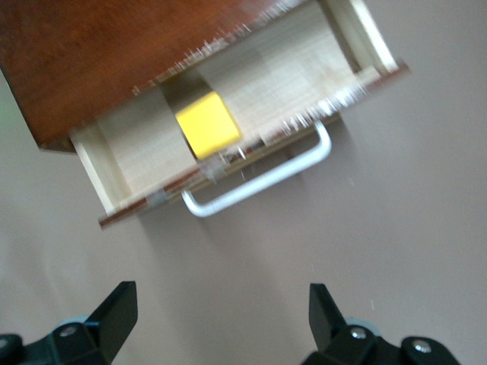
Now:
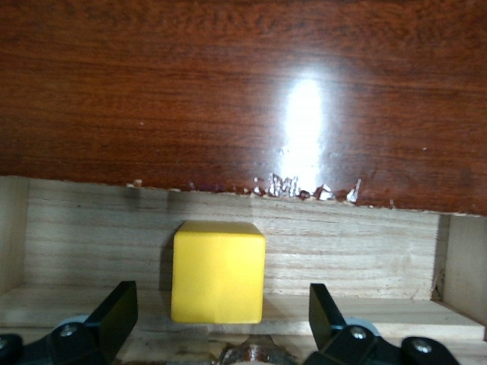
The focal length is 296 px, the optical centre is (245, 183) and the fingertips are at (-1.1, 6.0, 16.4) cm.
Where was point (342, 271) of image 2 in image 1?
[292, 101]
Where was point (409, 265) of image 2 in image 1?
[332, 73]
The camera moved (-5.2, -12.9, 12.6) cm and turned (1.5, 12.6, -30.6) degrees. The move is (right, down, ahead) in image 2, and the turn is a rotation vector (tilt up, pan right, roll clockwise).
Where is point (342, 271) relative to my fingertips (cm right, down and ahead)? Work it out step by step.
In image 1: (292, 101)
Lens distortion: small
Corrected for the turn = (292, 101) rotated by (-1.5, -12.6, 30.6) degrees = (261, 128)
Shift in y = 128 - 271 = -143 px
Pixels from centre = 128 - 183 = -55 px
Depth = (focal length * move down - pixels from centre * move ahead) / shift = (296 * (-12.9) - (-55) * 12.6) / (-143) = (-3818.4 - (-693)) / (-143) = -3125.4 / (-143) = 21.9 cm
Right of the camera ~ 7.3 cm
Down from the camera ~ 6.6 cm
Offset = (right, down, depth) - fingertips = (7.3, 6.6, 21.9) - (-1.1, 6.0, 16.4) = (8.4, 0.6, 5.5) cm
Between the fingers? no
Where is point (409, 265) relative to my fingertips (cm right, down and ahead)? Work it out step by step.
In image 1: (332, 73)
Lens distortion: small
Corrected for the turn = (332, 73) rotated by (-1.5, -12.6, 30.6) degrees = (306, 127)
Shift in y = 127 - 265 = -138 px
Pixels from centre = 127 - 183 = -56 px
Depth = (focal length * move down - pixels from centre * move ahead) / shift = (296 * (-12.9) - (-56) * 12.6) / (-138) = (-3818.4 - (-705.6)) / (-138) = -3112.8 / (-138) = 22.6 cm
Right of the camera ~ 12.7 cm
Down from the camera ~ 6.3 cm
Offset = (right, down, depth) - fingertips = (12.7, 6.3, 22.6) - (-1.1, 6.0, 16.4) = (13.8, 0.3, 6.2) cm
Between the fingers? no
